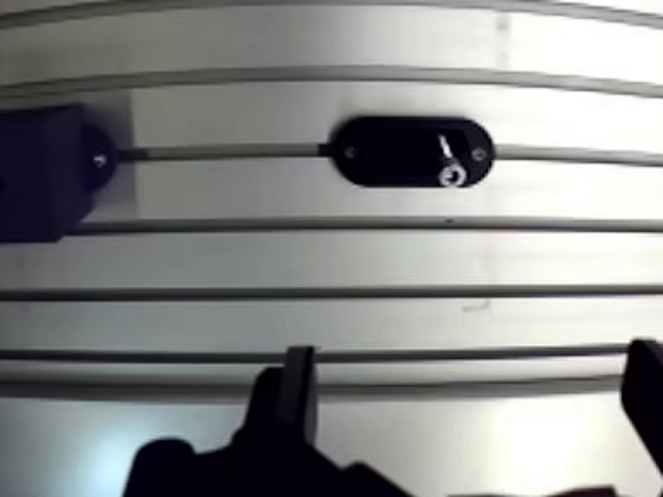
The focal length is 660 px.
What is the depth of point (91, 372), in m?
0.47
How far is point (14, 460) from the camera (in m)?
0.49
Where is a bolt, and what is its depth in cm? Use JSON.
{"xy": [445, 159], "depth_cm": 41.2}
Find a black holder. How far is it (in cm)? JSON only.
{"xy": [371, 150], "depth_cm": 41.3}
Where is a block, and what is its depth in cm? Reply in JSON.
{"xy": [36, 196], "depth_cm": 35.2}
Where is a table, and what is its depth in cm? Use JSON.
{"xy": [371, 265], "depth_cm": 45.3}
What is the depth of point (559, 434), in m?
0.50
